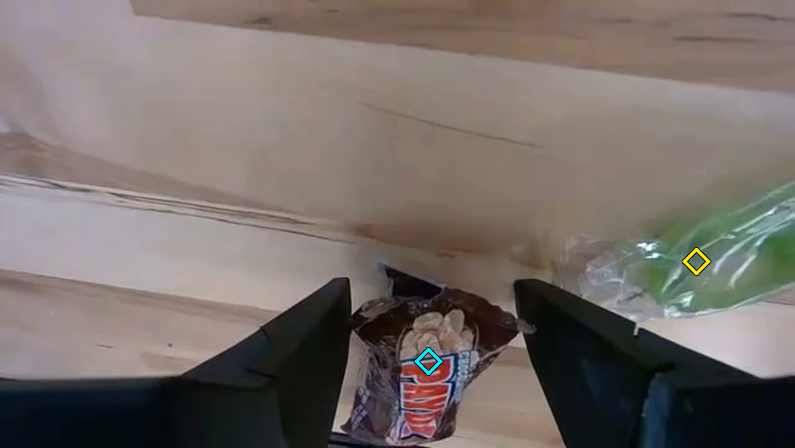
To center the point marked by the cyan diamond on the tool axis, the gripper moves 0.5 centimeters to the left and 0.3 centimeters down.
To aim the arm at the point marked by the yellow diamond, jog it 5.9 centimeters to the right and 1.4 centimeters up.
